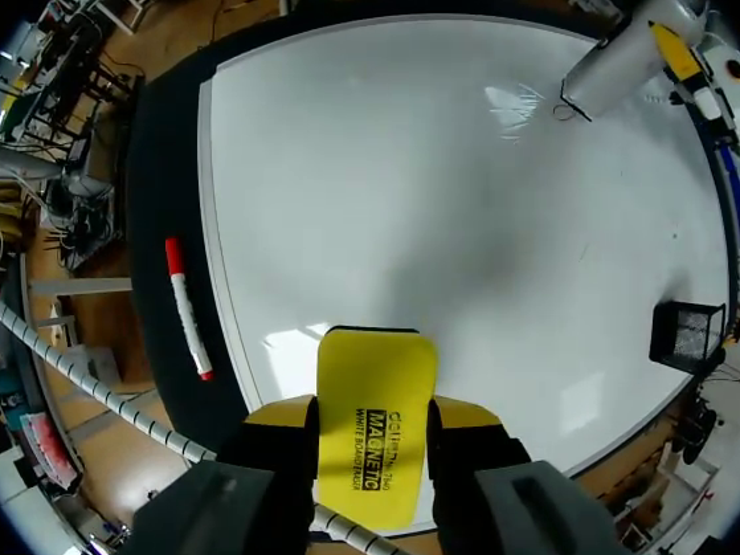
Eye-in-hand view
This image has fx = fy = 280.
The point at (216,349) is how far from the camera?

Approximately 9.1 inches

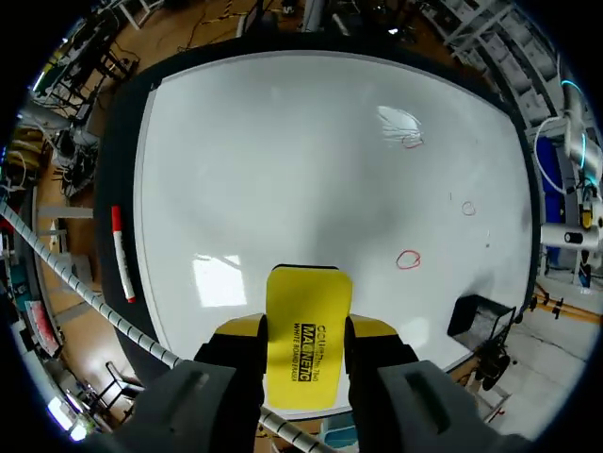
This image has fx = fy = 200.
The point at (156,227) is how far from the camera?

Approximately 7.9 inches

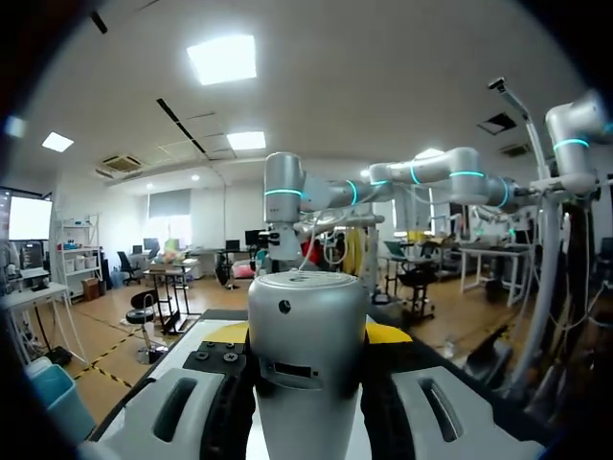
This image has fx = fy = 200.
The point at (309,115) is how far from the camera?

Approximately 94.9 inches

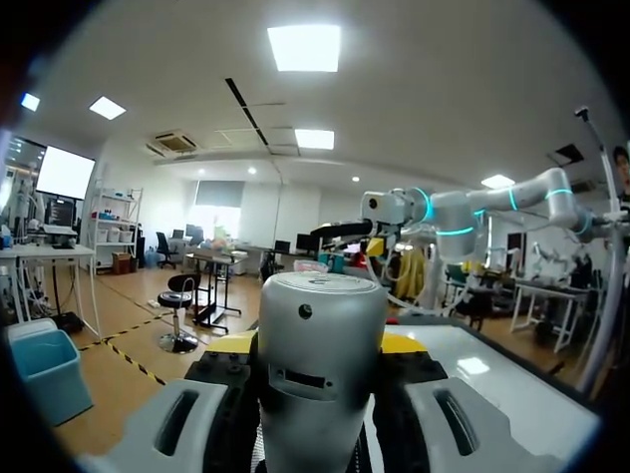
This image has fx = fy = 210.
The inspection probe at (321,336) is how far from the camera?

Approximately 2.5 inches

